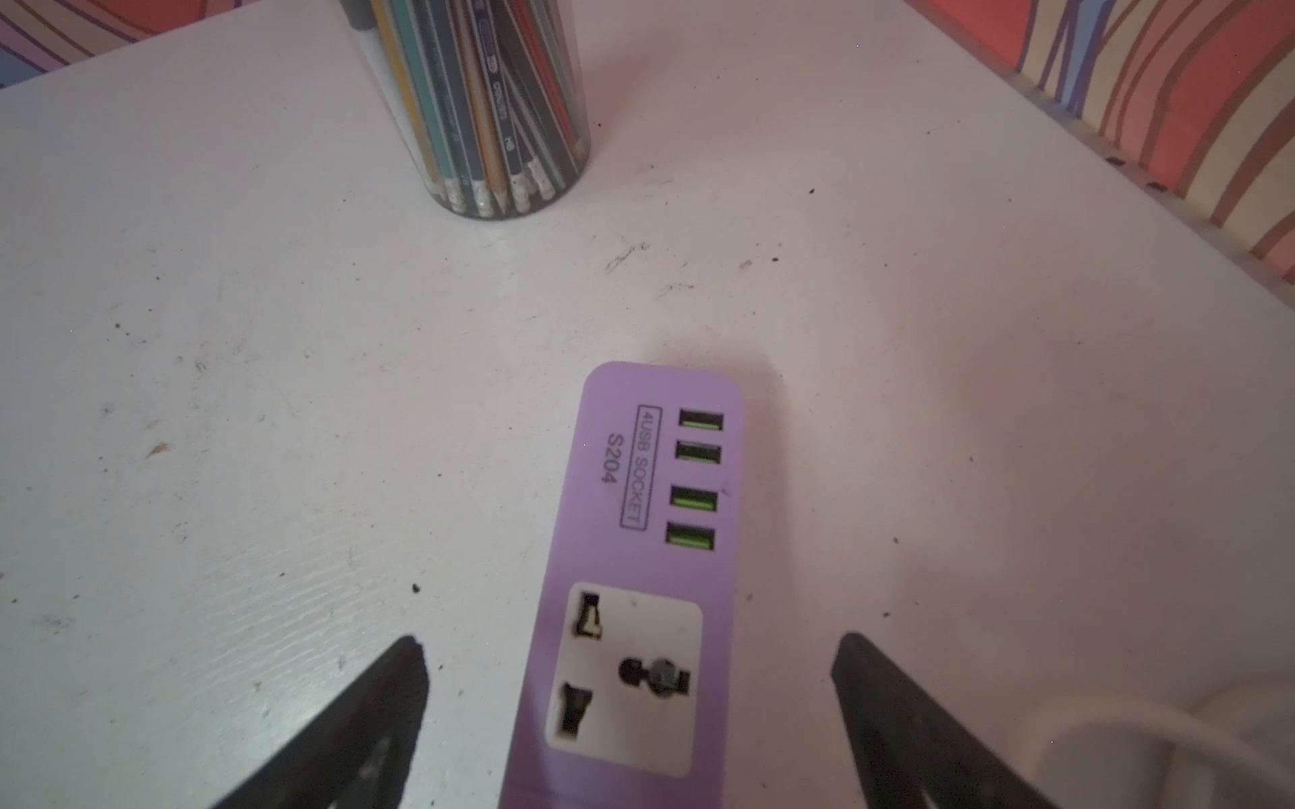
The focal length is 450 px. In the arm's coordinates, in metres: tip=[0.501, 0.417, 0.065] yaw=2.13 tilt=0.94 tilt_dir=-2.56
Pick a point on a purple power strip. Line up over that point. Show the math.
Purple power strip: pixel (645, 560)
Where the gripper would land: (630, 661)
Error right in the image: about 0.004 m
Error up in the image: about 0.022 m
Image right, in the arm's axes = (cos(yaw), sin(yaw)) = (cos(2.13), sin(2.13)) = (-0.531, 0.848)
Image up, in the arm's axes = (-sin(yaw), cos(yaw)) = (-0.848, -0.531)
Move = error right * image right + error up * image up = 0.004 * (-0.531, 0.848) + 0.022 * (-0.848, -0.531) = (-0.021, -0.008) m
Target = tip + move = (0.501, 0.417) + (-0.021, -0.008) = (0.480, 0.409) m
Length of the move = sqrt((-0.021)^2 + (-0.008)^2) = 0.022 m
Lined up before the move (within 0.02 m)? 0.022 >= 0.02, so no
